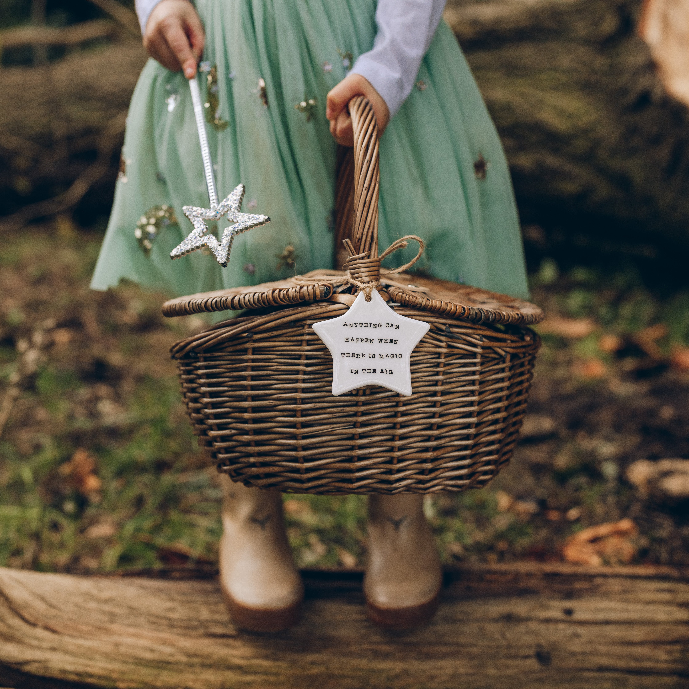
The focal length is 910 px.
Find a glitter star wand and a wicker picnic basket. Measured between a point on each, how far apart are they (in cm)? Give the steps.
Glitter star wand: at (214, 208), depth ≈ 86.0 cm
Wicker picnic basket: at (367, 424), depth ≈ 81.3 cm
Difference in the image plane ≈ 24.6 cm
Depth difference = 86.0 - 81.3 = 4.7 cm
Straight-line distance = √(difference in the image plane² + depth difference²) = √(24.6² + 4.7²) = 25.0 cm
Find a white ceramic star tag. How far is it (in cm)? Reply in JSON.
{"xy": [371, 346], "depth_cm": 78.3}
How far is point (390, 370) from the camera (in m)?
0.788
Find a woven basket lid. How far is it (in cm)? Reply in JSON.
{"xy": [394, 286], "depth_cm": 80.2}
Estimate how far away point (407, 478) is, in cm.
82.1
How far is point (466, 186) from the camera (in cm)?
98.4
